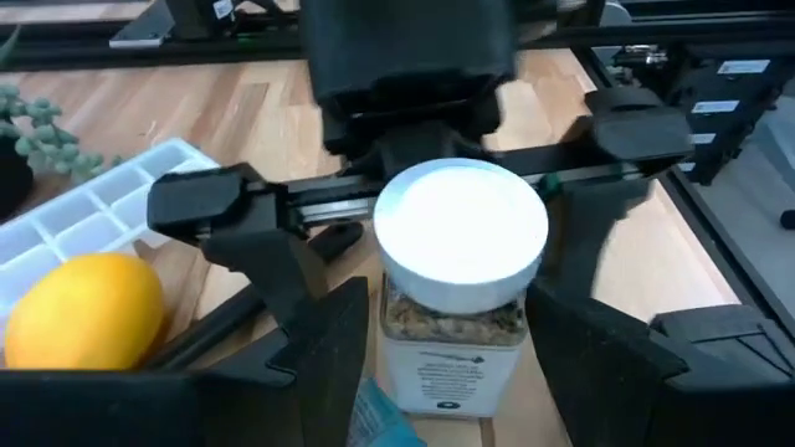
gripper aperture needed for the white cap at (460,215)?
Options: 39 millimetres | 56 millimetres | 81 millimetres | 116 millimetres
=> 39 millimetres
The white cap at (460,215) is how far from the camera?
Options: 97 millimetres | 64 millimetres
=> 97 millimetres
